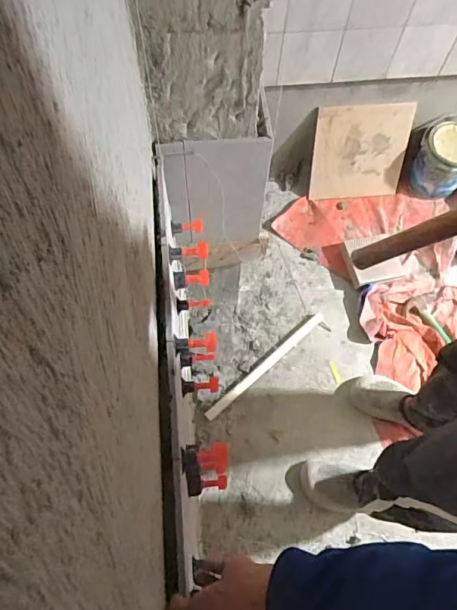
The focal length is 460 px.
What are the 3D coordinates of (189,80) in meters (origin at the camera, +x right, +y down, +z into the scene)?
(-0.056, -0.323, 0.662)

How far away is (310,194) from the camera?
1.564 meters

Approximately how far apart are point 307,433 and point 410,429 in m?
0.277

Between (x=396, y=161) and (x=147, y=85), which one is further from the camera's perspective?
(x=396, y=161)

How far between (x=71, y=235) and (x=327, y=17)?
3.589 feet

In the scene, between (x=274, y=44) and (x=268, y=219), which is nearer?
(x=274, y=44)

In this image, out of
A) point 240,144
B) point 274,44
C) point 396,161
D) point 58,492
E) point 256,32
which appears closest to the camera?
point 58,492

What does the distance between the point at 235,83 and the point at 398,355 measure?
0.968 meters

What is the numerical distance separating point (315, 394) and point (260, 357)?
187 millimetres

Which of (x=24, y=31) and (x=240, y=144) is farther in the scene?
(x=240, y=144)

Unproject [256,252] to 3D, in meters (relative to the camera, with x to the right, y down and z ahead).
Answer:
(0.065, -0.122, 1.078)

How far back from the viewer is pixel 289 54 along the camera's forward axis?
1.155 meters

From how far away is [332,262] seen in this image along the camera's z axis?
58.38 inches

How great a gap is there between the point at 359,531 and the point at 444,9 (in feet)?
4.301

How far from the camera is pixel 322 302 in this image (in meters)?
1.417

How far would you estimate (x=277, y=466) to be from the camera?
123.3 centimetres

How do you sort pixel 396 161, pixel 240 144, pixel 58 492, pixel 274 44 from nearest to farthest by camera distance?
pixel 58 492
pixel 240 144
pixel 274 44
pixel 396 161

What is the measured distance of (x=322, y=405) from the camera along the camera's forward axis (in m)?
1.302

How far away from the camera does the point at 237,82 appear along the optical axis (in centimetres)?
67.6

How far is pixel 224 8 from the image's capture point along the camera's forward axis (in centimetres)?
56.7

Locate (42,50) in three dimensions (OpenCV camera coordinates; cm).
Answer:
(-9.0, -12.3, 22.2)

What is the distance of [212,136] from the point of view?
2.533 feet

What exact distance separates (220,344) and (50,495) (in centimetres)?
116.7
